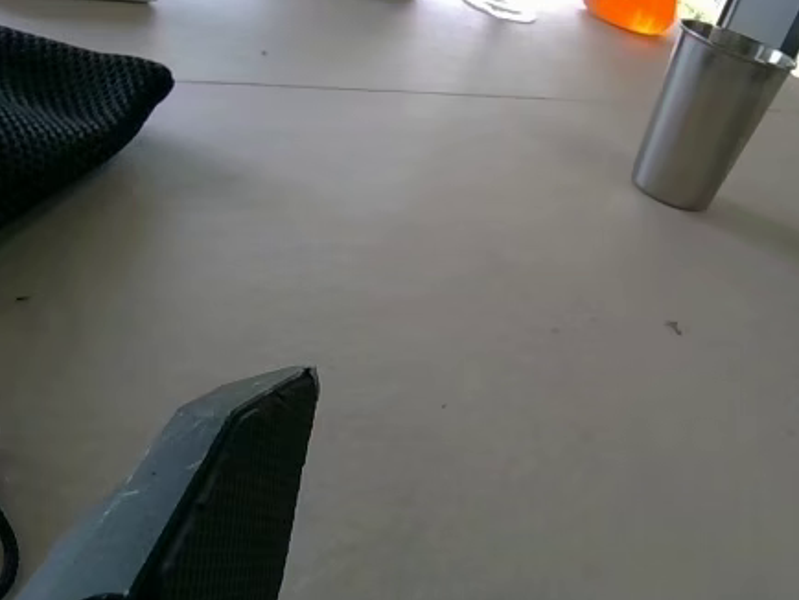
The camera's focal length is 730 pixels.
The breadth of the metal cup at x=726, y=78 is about 50 millimeters.
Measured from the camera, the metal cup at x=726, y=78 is 352 millimeters away.
